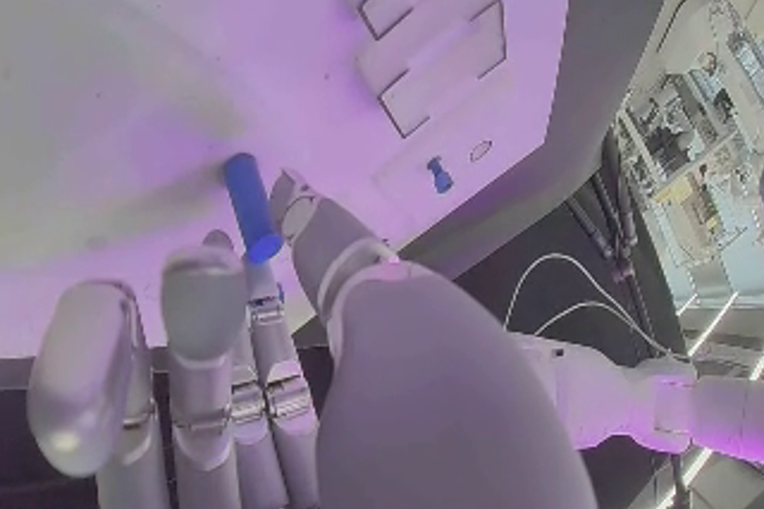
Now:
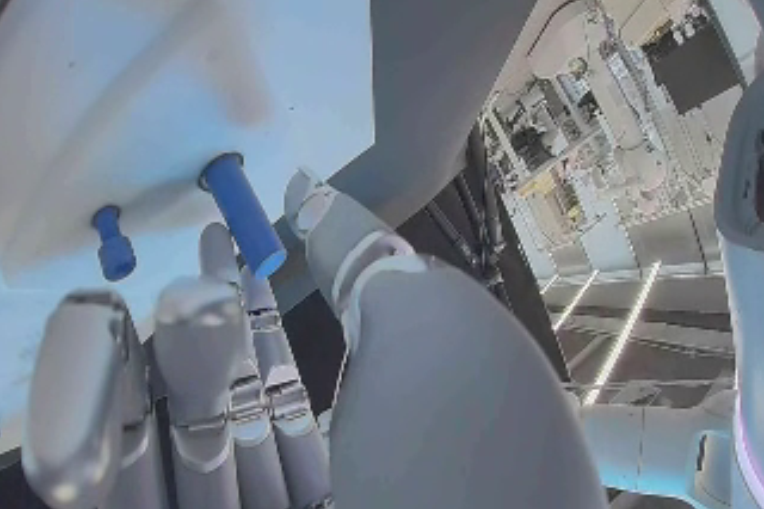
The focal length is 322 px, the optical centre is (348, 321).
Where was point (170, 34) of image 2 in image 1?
[484, 84]
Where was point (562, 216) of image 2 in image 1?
[700, 227]
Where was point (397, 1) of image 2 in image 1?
[564, 64]
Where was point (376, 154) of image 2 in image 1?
[541, 150]
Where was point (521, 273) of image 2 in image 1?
[655, 280]
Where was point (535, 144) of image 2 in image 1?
[672, 147]
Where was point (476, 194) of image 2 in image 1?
[611, 194]
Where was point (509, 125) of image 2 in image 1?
[643, 125]
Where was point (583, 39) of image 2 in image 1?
[711, 32]
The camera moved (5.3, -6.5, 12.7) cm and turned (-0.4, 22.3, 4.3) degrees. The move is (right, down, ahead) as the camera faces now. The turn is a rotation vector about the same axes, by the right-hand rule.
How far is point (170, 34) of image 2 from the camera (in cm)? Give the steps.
Match in image 1: (484, 84)
Lens distortion: too large to triangulate
Estimated depth ~ 6.6 cm
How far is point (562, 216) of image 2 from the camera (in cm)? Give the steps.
Match in image 1: (700, 227)
Lens distortion: too large to triangulate
Estimated depth ~ 307.2 cm
